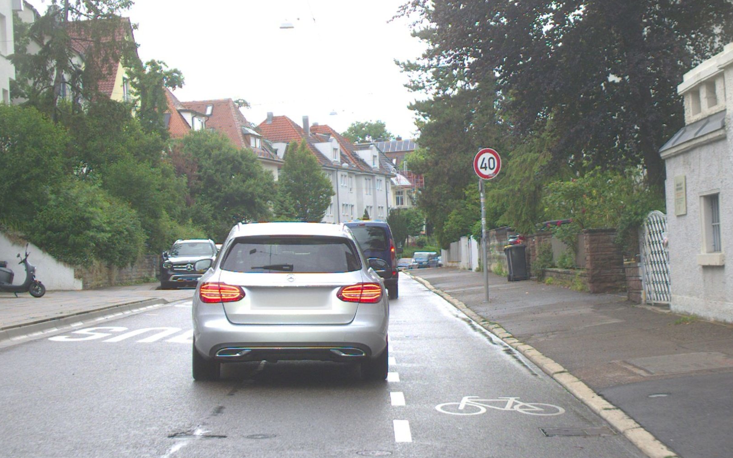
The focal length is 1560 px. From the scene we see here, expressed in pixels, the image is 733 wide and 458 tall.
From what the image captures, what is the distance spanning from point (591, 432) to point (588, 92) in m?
12.7

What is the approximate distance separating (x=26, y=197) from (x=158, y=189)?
35.9ft

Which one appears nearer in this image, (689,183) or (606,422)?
(606,422)

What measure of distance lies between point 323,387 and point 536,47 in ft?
37.2

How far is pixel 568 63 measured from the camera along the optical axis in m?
22.8

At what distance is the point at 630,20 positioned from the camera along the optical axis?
2244 centimetres

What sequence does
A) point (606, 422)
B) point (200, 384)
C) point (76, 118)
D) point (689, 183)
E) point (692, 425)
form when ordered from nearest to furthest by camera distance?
point (692, 425)
point (606, 422)
point (200, 384)
point (689, 183)
point (76, 118)

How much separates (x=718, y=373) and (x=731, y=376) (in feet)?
0.55

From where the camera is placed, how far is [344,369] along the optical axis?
42.7ft

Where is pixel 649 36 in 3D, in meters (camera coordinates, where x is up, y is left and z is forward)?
(2.92, -4.32, 23.73)

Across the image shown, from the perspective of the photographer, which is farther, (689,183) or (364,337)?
(689,183)

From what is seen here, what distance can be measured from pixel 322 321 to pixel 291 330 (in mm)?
283

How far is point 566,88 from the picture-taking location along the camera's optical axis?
23.2 m

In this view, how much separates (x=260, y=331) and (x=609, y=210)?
22.4 m

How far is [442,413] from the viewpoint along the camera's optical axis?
11.8 meters

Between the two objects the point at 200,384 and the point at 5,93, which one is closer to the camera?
the point at 200,384

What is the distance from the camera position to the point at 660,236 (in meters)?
22.7

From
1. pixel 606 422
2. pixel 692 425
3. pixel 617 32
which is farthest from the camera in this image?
pixel 617 32

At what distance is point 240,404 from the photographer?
12273 millimetres

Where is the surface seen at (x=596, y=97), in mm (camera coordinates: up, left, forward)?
(1926, -3402, 23014)

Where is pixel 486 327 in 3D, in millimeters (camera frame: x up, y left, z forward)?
(-1434, -1765, 22856)

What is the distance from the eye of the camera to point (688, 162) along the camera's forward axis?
20133 millimetres

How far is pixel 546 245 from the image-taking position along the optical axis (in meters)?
39.5
